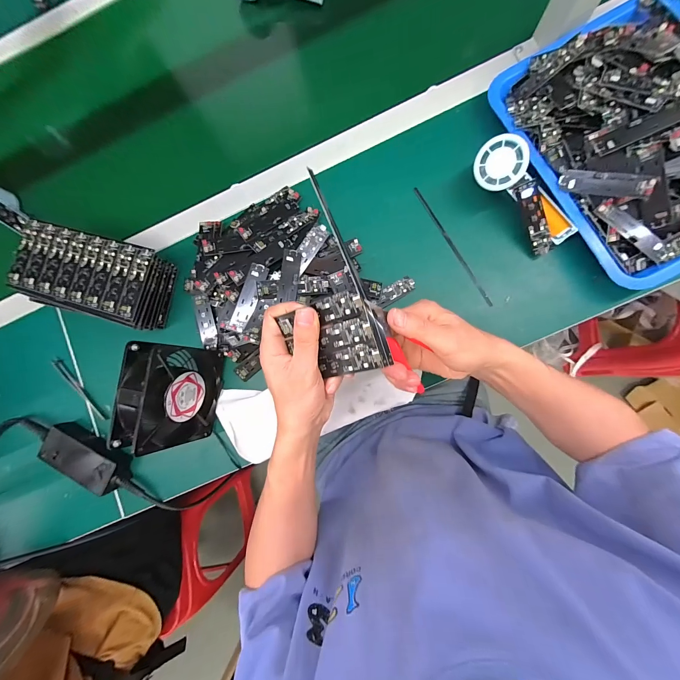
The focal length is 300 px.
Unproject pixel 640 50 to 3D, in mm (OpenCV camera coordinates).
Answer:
(350, -337, 347)

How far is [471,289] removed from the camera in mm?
407

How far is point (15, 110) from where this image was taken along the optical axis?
2.077ft

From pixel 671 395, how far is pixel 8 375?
1.750 meters

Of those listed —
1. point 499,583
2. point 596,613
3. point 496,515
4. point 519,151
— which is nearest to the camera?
point 596,613

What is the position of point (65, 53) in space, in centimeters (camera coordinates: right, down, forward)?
(-60.6, -63.3, 65.8)

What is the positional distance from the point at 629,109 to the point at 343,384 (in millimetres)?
455

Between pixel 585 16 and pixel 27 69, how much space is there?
39.18 inches

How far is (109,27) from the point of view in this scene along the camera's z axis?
69.8cm

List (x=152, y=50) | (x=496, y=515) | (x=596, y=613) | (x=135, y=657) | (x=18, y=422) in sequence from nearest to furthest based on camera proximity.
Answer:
(x=596, y=613), (x=496, y=515), (x=18, y=422), (x=135, y=657), (x=152, y=50)

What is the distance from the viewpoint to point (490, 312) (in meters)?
0.399

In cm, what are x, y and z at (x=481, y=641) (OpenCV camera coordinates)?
(8.7, 18.6, 18.3)

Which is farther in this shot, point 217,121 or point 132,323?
point 217,121

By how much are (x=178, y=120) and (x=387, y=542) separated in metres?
0.864

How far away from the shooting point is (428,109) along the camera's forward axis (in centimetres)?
43.9

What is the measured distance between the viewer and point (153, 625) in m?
0.602

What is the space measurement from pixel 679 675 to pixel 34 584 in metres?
0.671

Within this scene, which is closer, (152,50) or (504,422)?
(504,422)

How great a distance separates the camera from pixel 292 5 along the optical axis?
19.17 inches

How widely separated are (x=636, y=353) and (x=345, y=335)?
1.059 m

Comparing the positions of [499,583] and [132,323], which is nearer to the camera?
[499,583]

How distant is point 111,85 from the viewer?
0.752 m

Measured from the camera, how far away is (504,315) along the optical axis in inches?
15.62
